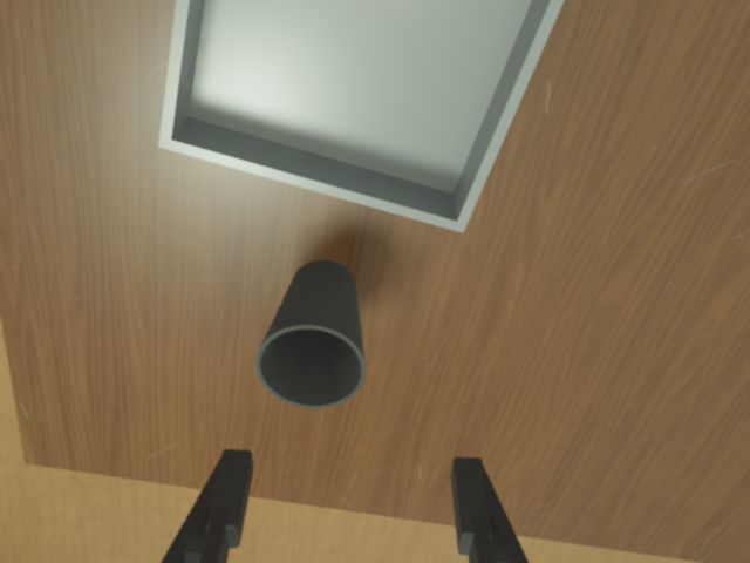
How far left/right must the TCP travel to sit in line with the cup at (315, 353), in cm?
Left 4.2 centimetres.
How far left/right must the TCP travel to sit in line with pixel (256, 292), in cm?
Left 9.4 centimetres.
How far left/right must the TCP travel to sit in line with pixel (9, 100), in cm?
Left 24.8 centimetres.
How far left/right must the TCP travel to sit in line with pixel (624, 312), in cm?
Right 20.5 centimetres.
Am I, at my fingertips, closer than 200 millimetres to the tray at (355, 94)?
No.
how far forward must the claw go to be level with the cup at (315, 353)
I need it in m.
0.286 metres.
